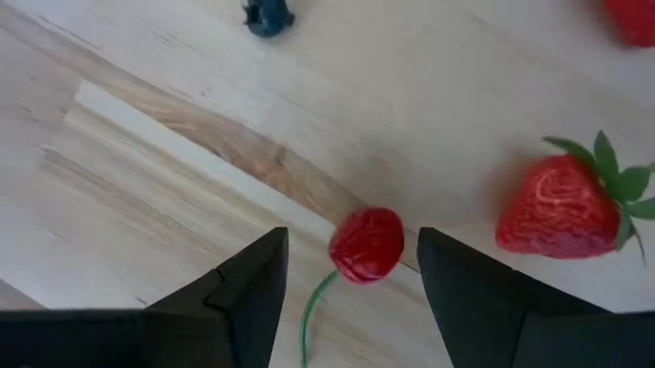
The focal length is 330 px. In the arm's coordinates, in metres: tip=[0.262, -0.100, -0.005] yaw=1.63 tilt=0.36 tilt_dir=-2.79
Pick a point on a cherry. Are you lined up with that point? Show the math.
Cherry: at (367, 243)
Where the gripper would land: (360, 244)
Offset right in the image ≈ 0.003 m
Offset up in the image ≈ 0.002 m
Image right, in the arm's axes = (cos(yaw), sin(yaw)) = (cos(1.63), sin(1.63)) = (-0.059, 0.998)
Image up, in the arm's axes = (-sin(yaw), cos(yaw)) = (-0.998, -0.059)
Move = offset right × image right + offset up × image up = 0.003 × (-0.059, 0.998) + 0.002 × (-0.998, -0.059) = (-0.002, 0.003) m
Target = tip + move = (0.262, -0.100) + (-0.002, 0.003) = (0.260, -0.097) m
Distance to move = √((-0.002)² + 0.003²) = 0.004 m
Lined up (within 0.02 m)? 0.004 < 0.02, so yes
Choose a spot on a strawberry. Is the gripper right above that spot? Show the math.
Strawberry: at (558, 208)
Where the gripper would land: (360, 244)
Offset right in the image ≈ 0.056 m
Offset up in the image ≈ 0.014 m
Image right, in the arm's axes = (cos(yaw), sin(yaw)) = (cos(1.63), sin(1.63)) = (-0.059, 0.998)
Image up, in the arm's axes = (-sin(yaw), cos(yaw)) = (-0.998, -0.059)
Move = offset right × image right + offset up × image up = 0.056 × (-0.059, 0.998) + 0.014 × (-0.998, -0.059) = (-0.017, 0.055) m
Target = tip + move = (0.262, -0.100) + (-0.017, 0.055) = (0.245, -0.045) m
Distance to move = √((-0.017)² + 0.055²) = 0.058 m
Lined up (within 0.02 m)? 0.058 ≥ 0.02, so no
